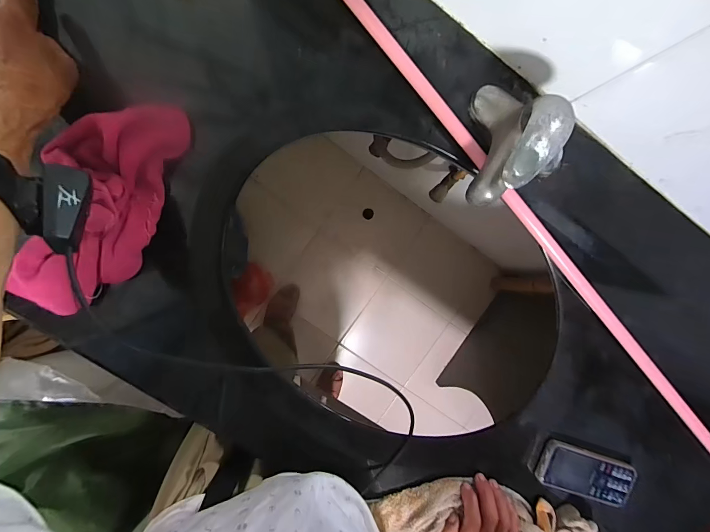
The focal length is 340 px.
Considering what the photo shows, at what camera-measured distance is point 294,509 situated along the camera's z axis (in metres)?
0.269

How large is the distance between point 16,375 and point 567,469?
80.1 centimetres

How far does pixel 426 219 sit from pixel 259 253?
1.948 feet

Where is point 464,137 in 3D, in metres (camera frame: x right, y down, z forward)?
(0.130, -0.152, 0.397)

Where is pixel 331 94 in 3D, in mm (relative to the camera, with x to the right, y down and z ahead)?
(-28, -204, 399)

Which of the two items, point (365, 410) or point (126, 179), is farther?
point (365, 410)

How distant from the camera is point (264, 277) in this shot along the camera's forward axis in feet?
3.571

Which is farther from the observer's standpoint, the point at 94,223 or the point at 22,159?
the point at 94,223

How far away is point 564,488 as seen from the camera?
0.438m

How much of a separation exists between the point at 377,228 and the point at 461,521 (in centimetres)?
92.2

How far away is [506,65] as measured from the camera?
16.30 inches

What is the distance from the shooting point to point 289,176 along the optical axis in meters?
1.119

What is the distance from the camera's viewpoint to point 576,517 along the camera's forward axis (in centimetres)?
43.8

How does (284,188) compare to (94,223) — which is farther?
(284,188)

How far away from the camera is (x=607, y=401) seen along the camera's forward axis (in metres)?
0.453

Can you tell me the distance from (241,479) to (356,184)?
941mm

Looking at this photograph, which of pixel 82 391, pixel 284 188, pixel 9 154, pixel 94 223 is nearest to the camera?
pixel 9 154

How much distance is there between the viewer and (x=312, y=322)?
3.988ft

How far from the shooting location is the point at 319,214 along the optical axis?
1.181 metres

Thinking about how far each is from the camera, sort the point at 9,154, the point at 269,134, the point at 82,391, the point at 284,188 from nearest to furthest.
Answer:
the point at 9,154 → the point at 269,134 → the point at 82,391 → the point at 284,188

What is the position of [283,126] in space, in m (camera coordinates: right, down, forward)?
(-0.085, -0.166, 0.399)

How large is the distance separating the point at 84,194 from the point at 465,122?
1.326 feet

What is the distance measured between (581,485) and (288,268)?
3.156 ft
